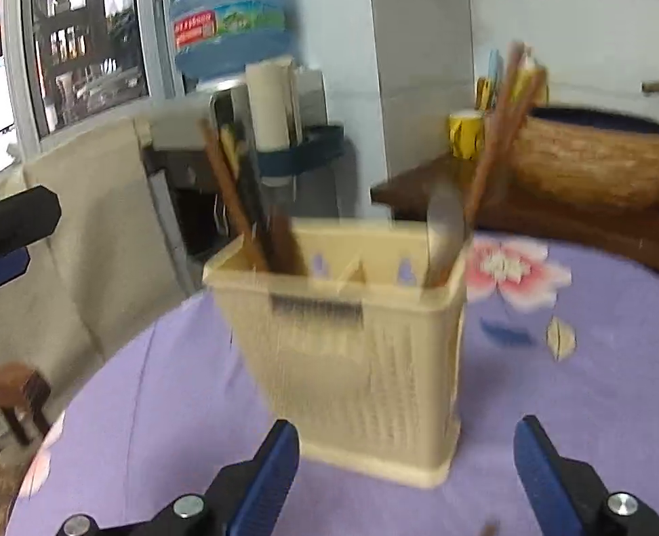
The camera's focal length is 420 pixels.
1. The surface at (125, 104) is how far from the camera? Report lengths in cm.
93.9 cm
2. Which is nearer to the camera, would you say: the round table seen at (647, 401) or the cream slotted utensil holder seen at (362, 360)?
the cream slotted utensil holder
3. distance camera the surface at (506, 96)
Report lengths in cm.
18.5 cm
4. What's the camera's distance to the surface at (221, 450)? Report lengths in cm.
30.9 cm
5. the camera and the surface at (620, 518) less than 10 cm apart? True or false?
true
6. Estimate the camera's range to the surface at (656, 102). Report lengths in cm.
68.7 cm
